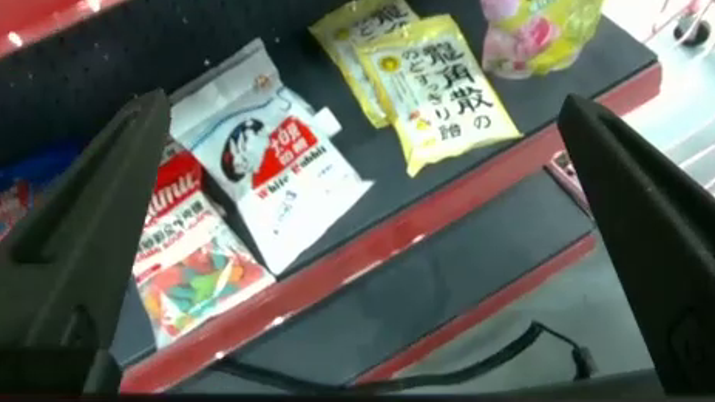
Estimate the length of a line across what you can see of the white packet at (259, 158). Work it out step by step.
True span ≈ 12.0 cm
Endpoints: (222, 187), (312, 118)
Span in pixels = √((312 - 222)² + (187 - 118)²) = 113 px
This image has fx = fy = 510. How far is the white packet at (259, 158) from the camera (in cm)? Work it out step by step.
Depth = focal length · true span / span in pixels = 510 · 12.0 / 113 = 54.2 cm
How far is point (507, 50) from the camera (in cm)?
56.8
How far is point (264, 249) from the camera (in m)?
0.510
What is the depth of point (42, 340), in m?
0.069
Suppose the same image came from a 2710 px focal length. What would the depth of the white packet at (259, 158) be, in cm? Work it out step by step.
Depth = focal length · true span / span in pixels = 2710 · 12.0 / 113 = 287.8 cm
